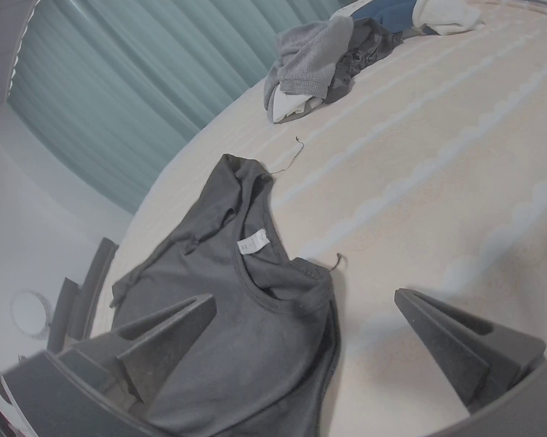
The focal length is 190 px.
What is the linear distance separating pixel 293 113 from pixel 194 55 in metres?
1.39

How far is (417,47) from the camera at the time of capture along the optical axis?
0.20 metres

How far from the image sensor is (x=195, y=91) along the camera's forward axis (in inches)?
49.44

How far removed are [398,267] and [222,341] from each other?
0.16 meters

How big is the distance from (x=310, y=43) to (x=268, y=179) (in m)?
0.24

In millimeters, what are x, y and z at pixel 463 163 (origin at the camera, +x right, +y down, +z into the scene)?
(140, -39, 93)

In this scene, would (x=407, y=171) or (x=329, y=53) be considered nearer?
(x=407, y=171)

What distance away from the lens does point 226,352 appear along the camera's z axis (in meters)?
0.15

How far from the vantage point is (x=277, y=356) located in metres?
0.12

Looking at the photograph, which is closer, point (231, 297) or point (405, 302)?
point (405, 302)

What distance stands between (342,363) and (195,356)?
15.5 centimetres

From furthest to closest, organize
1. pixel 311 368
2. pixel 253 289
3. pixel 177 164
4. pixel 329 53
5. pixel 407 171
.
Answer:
1. pixel 177 164
2. pixel 329 53
3. pixel 253 289
4. pixel 407 171
5. pixel 311 368

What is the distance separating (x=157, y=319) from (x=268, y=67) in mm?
1588

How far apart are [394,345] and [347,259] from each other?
0.07 metres

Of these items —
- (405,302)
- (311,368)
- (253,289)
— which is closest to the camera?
(405,302)

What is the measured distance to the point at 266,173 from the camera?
24.4 centimetres

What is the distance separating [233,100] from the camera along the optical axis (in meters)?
1.34

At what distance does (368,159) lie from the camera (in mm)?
160

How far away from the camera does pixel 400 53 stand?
218mm

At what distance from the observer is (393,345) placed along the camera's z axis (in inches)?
3.25

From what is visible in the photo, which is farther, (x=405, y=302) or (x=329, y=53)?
(x=329, y=53)

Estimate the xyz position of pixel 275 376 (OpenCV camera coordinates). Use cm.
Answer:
(-0.2, 11.3, 11.3)

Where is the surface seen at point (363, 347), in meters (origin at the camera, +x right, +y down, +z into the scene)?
(0.051, 0.079, 0.093)
